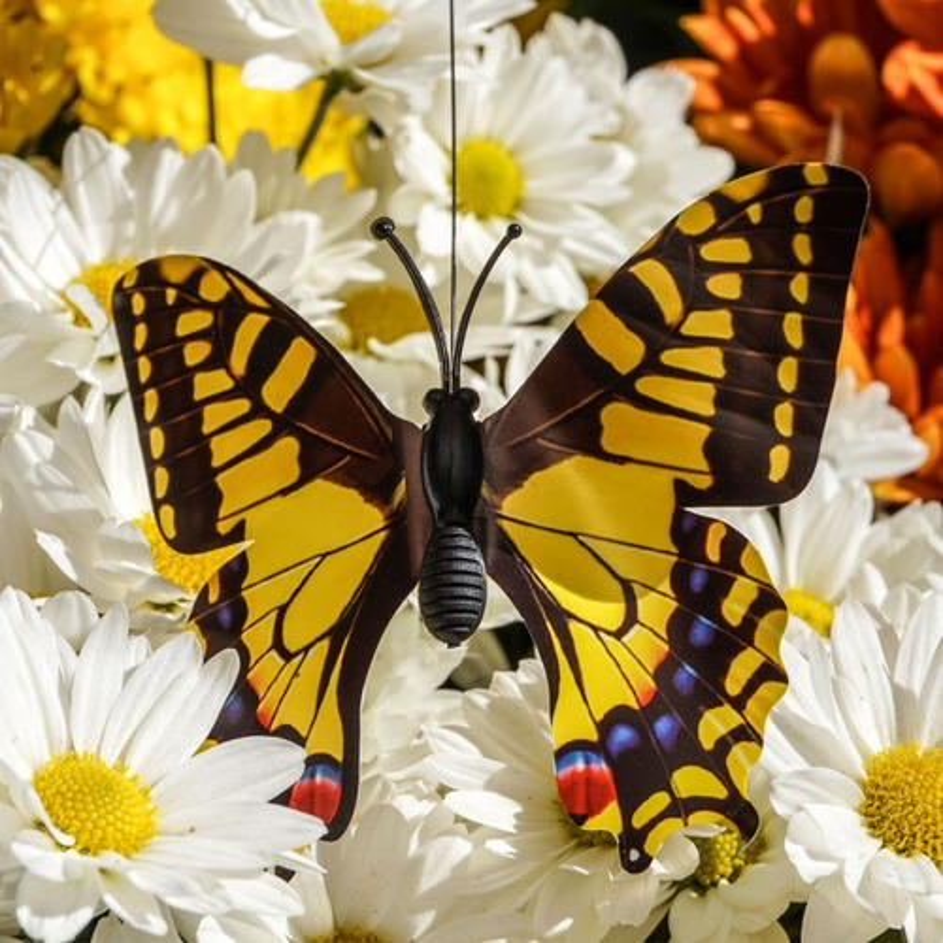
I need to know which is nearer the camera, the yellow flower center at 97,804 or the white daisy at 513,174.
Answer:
The yellow flower center
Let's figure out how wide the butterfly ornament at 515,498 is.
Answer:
101mm
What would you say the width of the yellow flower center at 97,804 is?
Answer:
19mm
